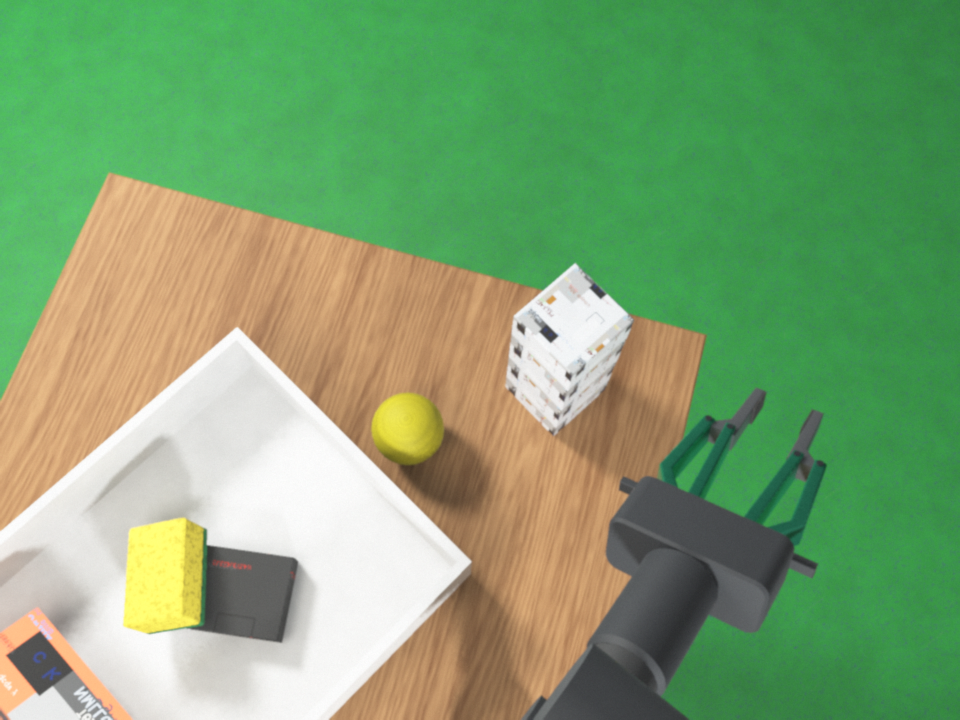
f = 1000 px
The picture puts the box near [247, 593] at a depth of 872 mm.
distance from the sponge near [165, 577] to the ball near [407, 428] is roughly 239 mm
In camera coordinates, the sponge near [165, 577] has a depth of 836 mm.
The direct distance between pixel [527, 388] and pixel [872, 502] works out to 925 mm.
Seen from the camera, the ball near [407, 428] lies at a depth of 885 mm.
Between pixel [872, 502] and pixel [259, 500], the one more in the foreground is pixel [259, 500].
